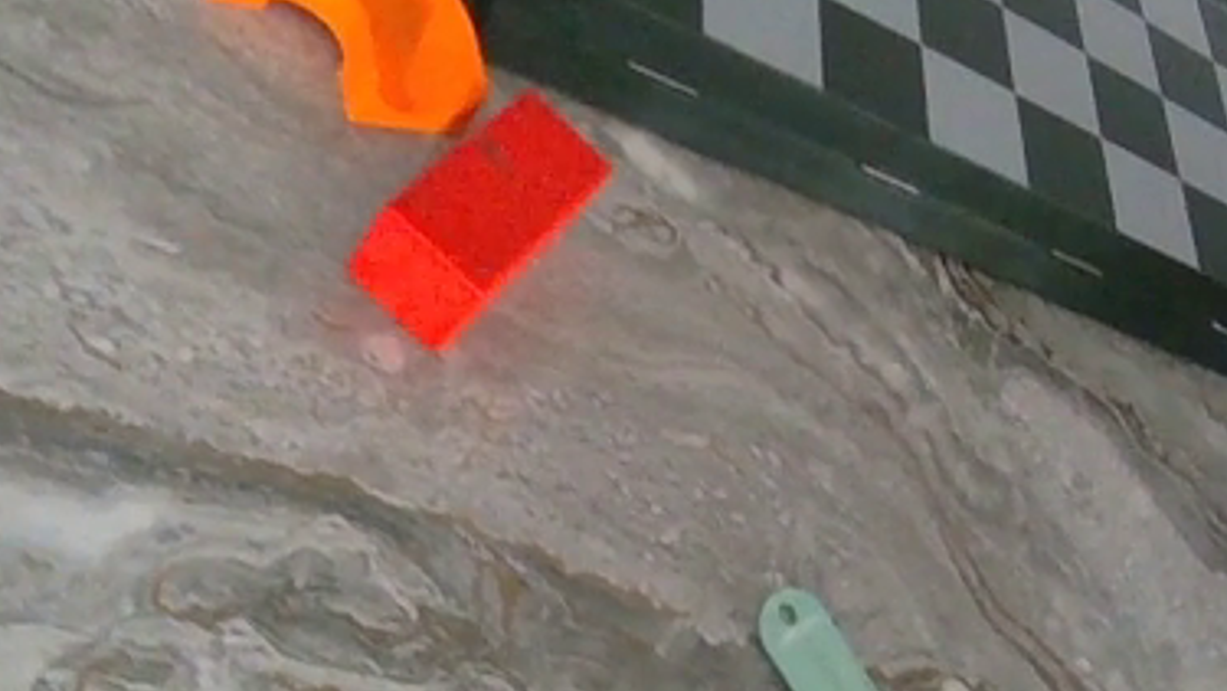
I need the red block located at (479, 217) at the key. Do I move it left or right in the picture?
[A] left
[B] right
B

The red block located at (479, 217) is fixed in place; which horizontal direction should the checkerboard located at (914, 11) be shifted to reach it?
[A] left
[B] right
A

Considering only the image's vertical axis, to reach the key, which way does the red block located at (479, 217) need to move?
[A] up
[B] down
B

Does the red block located at (479, 217) come in narrower than 7 cm?
[A] No
[B] Yes
B

